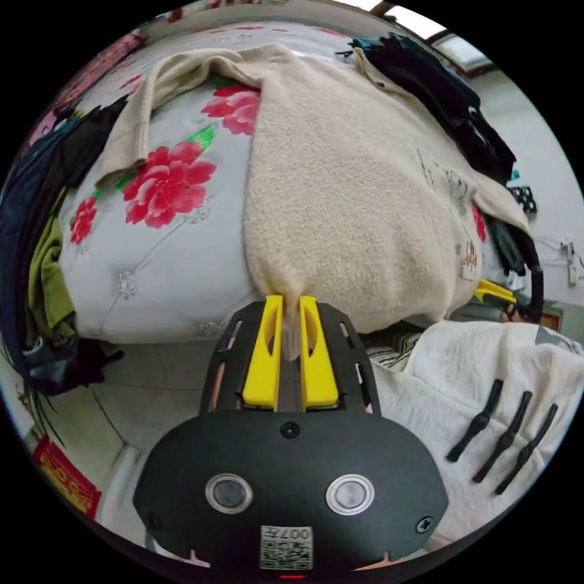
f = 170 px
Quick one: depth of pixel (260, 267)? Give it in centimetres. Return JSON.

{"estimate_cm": 14.8}

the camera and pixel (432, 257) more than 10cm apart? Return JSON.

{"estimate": true}

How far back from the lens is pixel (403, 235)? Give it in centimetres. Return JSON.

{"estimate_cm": 17.6}

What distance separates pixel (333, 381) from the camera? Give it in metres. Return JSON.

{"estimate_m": 0.067}

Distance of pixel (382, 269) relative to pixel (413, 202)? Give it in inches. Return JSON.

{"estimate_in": 4.8}

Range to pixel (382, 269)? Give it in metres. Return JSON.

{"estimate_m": 0.172}

